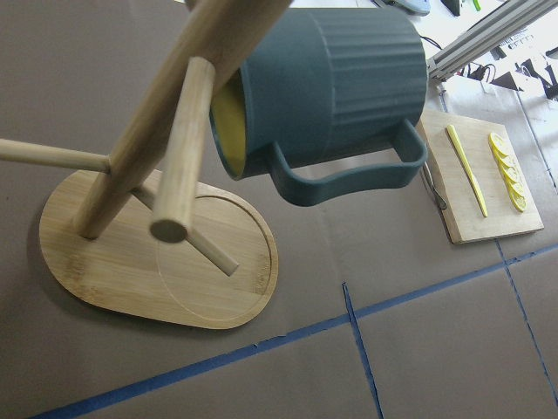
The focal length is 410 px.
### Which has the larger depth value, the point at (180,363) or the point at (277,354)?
The point at (277,354).

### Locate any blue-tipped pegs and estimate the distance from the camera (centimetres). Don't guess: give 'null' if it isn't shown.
null

